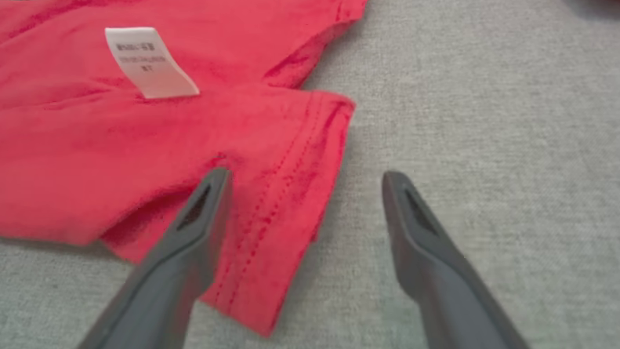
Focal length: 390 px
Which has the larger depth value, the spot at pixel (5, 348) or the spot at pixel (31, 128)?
The spot at pixel (31, 128)

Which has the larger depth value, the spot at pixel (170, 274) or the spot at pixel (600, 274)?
The spot at pixel (600, 274)

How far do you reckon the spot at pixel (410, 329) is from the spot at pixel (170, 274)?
0.069 m

